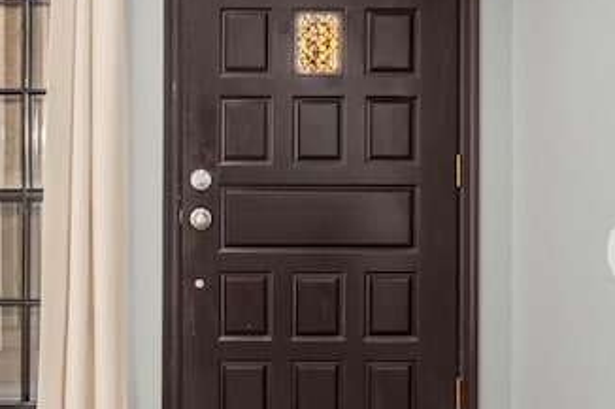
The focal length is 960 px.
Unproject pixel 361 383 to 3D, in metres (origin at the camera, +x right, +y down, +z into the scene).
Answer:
(0.19, 0.65, 3.60)

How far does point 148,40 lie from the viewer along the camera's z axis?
135 inches

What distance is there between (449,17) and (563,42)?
1.77 ft

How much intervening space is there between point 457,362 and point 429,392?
0.49 feet

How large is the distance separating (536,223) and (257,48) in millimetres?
1141

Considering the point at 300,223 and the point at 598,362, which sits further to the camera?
the point at 300,223

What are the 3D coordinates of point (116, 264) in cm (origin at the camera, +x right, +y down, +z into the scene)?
(-67, 21, 334)

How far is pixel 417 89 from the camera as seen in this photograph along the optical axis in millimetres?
3540

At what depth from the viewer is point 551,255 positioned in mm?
3255

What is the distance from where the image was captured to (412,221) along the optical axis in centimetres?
358

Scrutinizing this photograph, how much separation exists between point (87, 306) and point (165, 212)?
1.44 feet

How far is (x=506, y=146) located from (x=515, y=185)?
0.49 feet

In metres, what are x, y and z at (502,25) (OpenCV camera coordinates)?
(0.71, -0.65, 3.57)

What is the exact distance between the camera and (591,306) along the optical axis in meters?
2.94

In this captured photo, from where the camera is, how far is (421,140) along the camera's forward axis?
3.55m

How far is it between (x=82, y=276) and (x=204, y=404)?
2.19 feet

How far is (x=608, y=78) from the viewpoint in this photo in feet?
9.11

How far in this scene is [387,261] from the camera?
3.58 m

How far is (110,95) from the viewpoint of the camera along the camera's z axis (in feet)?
10.8

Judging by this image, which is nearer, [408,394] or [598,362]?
[598,362]
